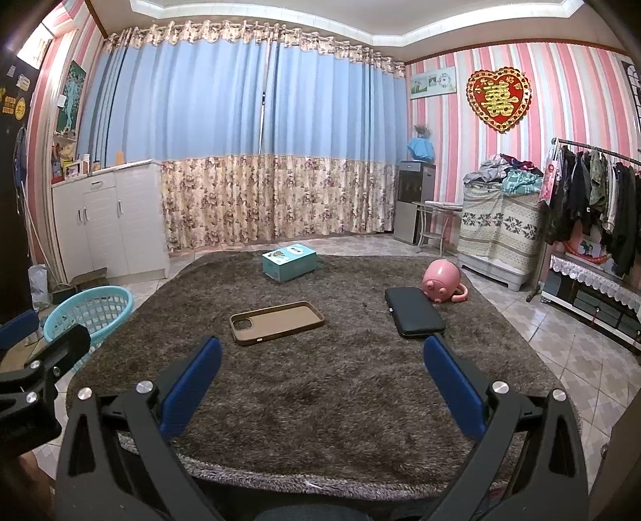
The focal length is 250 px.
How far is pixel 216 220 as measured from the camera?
2.307 metres

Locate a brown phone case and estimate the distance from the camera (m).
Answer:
(277, 321), 0.395 m

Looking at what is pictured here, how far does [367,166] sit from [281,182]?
109.5cm

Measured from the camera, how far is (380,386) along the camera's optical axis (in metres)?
0.262

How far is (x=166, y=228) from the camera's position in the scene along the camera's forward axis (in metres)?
2.075

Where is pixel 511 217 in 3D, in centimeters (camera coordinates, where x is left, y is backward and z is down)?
(-156.0, -155.2, -37.8)

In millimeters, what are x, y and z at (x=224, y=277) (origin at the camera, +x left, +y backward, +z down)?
(220, -535, 32)

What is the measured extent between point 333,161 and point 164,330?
266.8cm

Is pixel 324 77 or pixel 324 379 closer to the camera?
pixel 324 379

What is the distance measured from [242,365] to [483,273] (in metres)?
2.219

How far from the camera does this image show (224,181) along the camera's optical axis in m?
2.212

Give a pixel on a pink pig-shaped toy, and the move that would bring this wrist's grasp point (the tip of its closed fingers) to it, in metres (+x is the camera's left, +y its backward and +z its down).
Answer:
[441,281], offset (-0.237, -0.320, -0.002)

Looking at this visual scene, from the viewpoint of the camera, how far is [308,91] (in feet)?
7.302

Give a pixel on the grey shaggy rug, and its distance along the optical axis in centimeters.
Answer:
(320,392), 25.4 centimeters

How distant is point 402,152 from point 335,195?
1.153 meters

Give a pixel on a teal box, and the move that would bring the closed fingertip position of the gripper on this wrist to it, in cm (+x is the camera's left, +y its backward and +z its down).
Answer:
[289,261], offset (6.8, -40.4, -4.0)

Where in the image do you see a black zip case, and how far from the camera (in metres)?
(413, 311), 0.404 metres

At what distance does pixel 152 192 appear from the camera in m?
1.443

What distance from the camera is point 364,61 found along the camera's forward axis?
2.333 m

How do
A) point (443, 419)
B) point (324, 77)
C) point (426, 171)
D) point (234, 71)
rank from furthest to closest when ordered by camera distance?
point (426, 171), point (324, 77), point (234, 71), point (443, 419)

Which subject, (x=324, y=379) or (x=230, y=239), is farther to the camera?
(x=230, y=239)

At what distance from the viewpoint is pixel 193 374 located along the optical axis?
2.98 inches

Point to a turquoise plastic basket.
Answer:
(89, 313)
